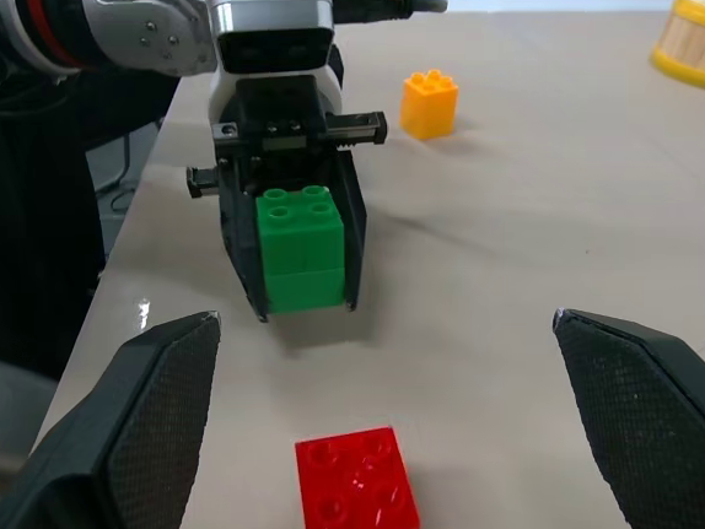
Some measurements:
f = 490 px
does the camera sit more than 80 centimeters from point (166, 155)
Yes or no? no
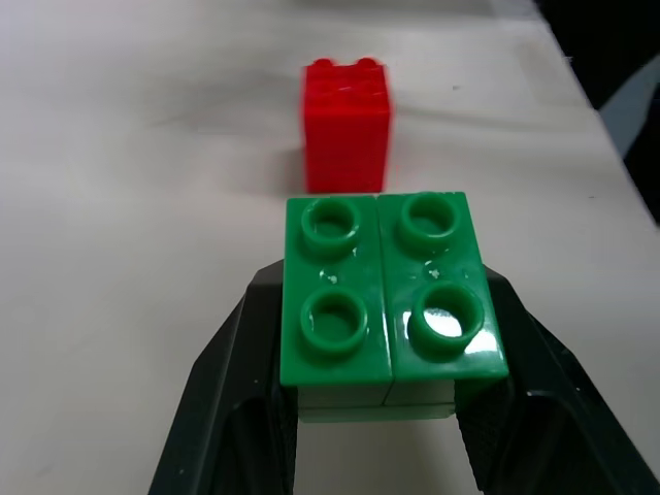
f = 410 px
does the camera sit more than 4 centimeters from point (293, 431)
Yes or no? yes
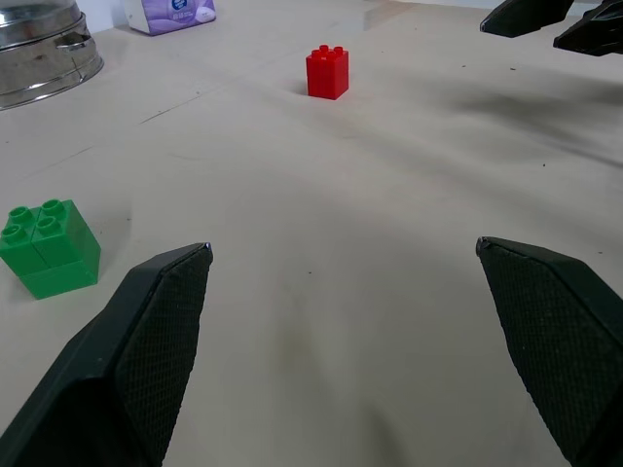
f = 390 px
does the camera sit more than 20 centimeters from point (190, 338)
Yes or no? no
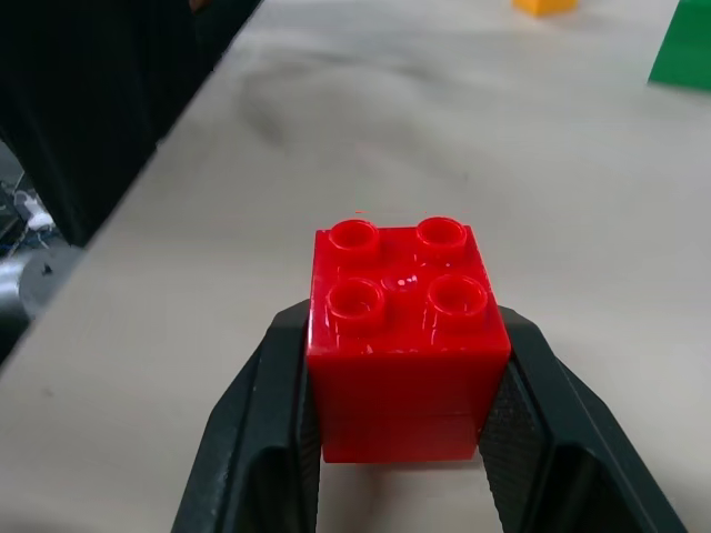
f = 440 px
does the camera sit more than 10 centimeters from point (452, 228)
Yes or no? no
